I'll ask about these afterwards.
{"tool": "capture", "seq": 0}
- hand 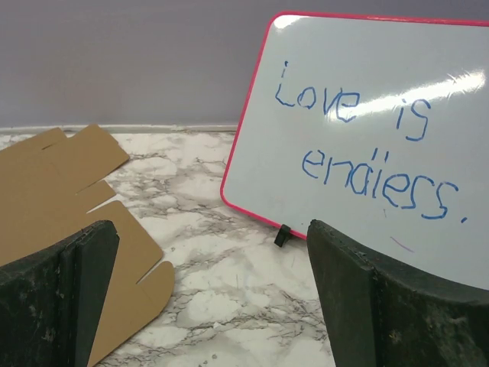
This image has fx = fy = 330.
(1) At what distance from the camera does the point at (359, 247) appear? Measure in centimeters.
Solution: The depth of the point at (359, 247) is 10.8 cm.
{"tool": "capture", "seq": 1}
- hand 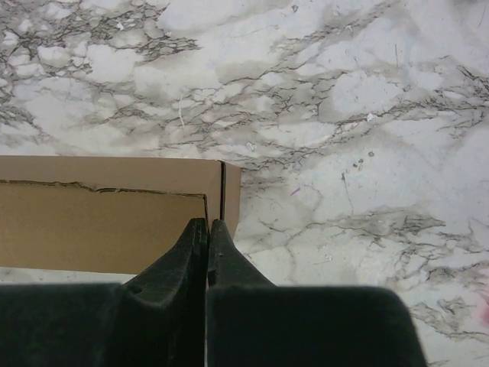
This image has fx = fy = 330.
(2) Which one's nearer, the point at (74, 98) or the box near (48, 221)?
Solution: Measured from the camera, the closer of the point at (74, 98) and the box near (48, 221) is the box near (48, 221).
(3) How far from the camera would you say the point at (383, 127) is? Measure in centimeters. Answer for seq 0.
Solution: The camera is separated from the point at (383, 127) by 41.7 cm.
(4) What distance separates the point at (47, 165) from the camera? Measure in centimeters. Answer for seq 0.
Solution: From the lens, the point at (47, 165) is about 64.7 cm away.
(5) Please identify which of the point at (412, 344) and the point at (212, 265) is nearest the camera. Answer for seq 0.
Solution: Comparing how far the point at (412, 344) and the point at (212, 265) are from the camera, the nearer is the point at (412, 344).
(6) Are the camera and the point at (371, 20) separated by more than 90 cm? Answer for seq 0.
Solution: No.
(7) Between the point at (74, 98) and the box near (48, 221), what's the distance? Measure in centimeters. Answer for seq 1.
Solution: The distance of the point at (74, 98) from the box near (48, 221) is about 23.4 cm.
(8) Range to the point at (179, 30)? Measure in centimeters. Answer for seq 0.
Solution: The point at (179, 30) sits 58.4 cm from the camera.
